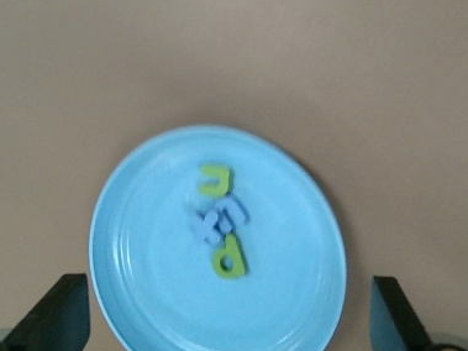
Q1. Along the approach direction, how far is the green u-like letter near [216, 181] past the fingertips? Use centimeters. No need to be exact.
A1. Approx. 20 cm.

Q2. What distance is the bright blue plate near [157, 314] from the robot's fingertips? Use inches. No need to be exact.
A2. Approx. 10 in.

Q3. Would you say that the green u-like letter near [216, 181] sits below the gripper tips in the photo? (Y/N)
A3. N.

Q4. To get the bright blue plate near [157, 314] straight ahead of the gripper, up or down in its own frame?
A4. Down.

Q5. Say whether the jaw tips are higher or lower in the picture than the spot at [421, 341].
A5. Higher.

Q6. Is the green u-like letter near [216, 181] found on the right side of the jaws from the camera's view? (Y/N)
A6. N.

